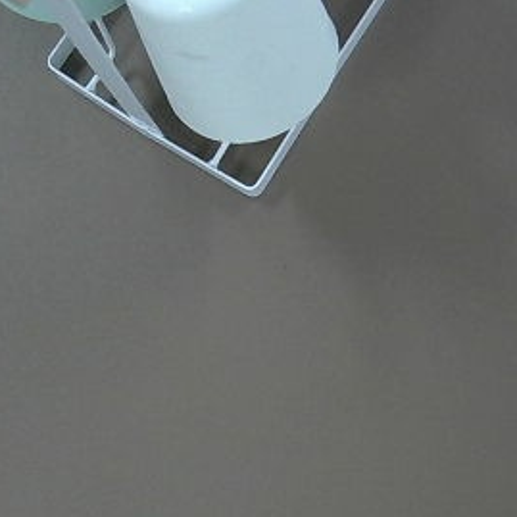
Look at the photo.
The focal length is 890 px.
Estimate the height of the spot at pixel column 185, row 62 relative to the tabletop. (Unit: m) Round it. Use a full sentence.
The spot at pixel column 185, row 62 is 0.13 metres above the tabletop.

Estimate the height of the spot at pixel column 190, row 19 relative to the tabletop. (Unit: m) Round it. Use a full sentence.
Relative to the tabletop, the height of the spot at pixel column 190, row 19 is 0.16 metres.

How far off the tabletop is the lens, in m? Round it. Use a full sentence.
The lens's height over the tabletop is 0.44 metres.

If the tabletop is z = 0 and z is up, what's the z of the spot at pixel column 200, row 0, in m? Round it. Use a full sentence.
Measured up from the tabletop, the spot at pixel column 200, row 0 is at 0.16 metres.

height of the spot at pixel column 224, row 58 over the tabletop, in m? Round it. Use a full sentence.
The spot at pixel column 224, row 58 is 0.14 metres above the tabletop.

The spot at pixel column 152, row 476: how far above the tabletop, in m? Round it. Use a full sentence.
The spot at pixel column 152, row 476 is 0.00 metres above the tabletop.

